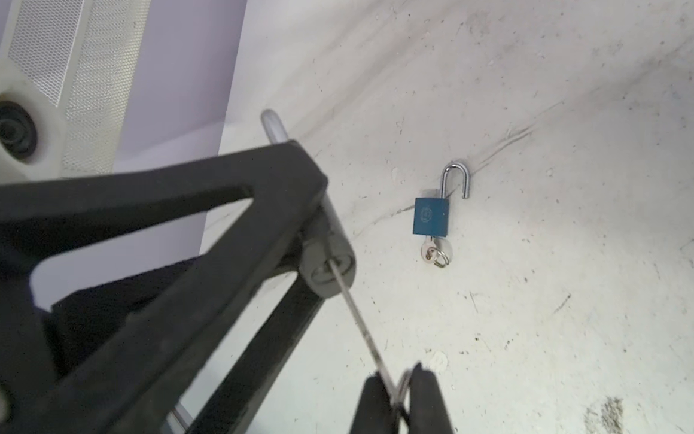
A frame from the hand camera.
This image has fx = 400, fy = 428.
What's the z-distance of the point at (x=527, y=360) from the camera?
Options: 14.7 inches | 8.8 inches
8.8 inches
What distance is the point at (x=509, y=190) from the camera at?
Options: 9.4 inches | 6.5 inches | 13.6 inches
9.4 inches
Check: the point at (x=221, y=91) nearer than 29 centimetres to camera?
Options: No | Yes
No
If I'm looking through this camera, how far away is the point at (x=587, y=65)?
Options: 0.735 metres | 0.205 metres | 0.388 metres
0.205 metres
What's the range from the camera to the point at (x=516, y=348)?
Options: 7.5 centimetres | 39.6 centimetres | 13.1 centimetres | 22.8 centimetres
22.8 centimetres
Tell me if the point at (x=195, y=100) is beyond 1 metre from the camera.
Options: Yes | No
No
